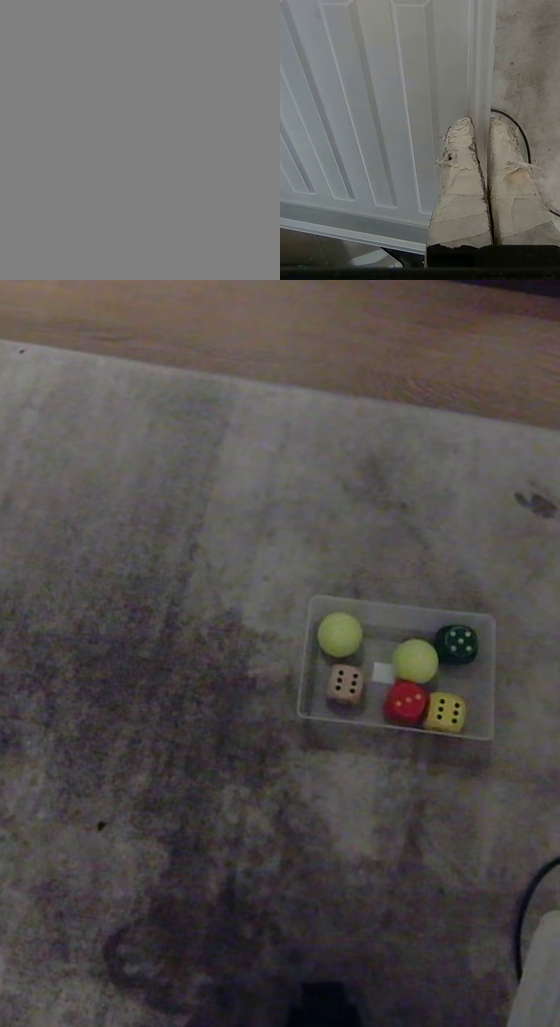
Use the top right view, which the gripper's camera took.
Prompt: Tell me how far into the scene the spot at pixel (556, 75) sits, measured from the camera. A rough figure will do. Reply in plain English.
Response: I'd estimate 53 cm.

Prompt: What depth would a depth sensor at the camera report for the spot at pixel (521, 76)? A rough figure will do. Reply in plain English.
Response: Roughly 55 cm.

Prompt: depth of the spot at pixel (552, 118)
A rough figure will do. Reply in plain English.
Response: That's 53 cm.

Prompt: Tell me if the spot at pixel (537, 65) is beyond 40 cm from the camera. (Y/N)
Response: Y

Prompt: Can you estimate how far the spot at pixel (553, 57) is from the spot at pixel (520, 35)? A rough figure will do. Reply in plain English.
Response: The distance is about 9 cm.

